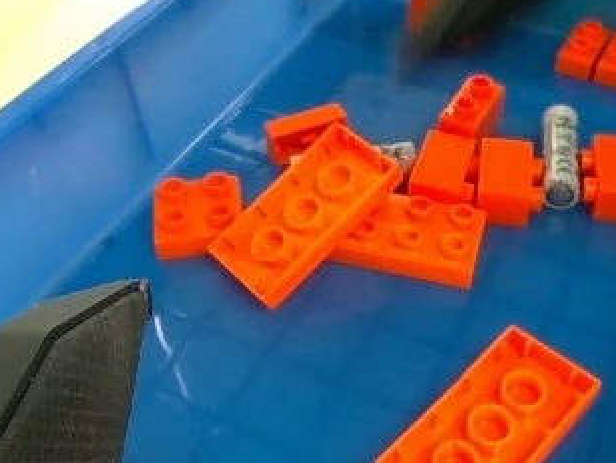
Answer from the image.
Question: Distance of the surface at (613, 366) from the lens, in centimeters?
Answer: 22.4cm

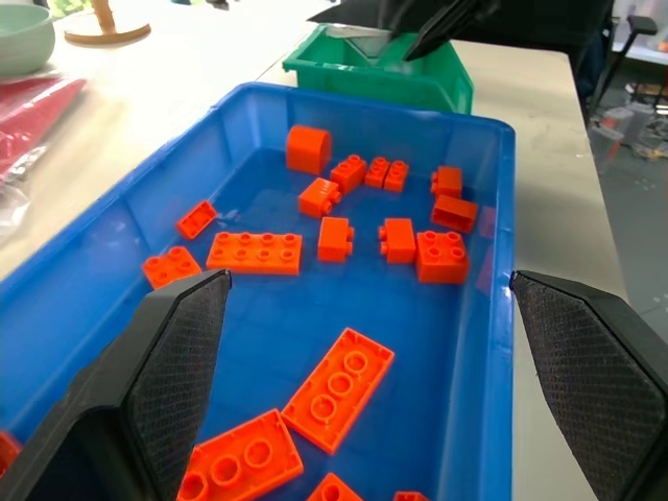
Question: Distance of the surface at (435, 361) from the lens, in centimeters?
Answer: 22.4cm

